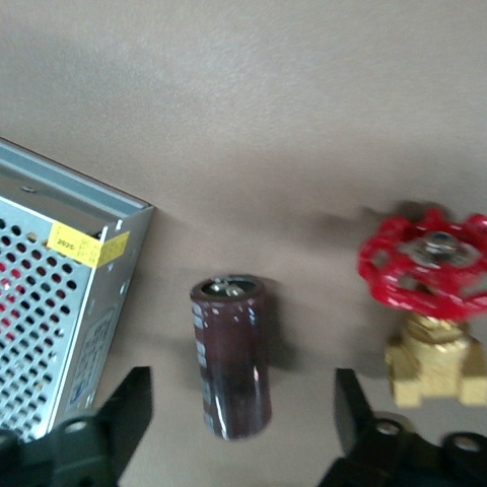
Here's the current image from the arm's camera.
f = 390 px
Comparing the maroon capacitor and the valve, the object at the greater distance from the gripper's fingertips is the valve.
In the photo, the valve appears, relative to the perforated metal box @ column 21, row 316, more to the right.
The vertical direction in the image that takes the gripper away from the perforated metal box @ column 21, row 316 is down.
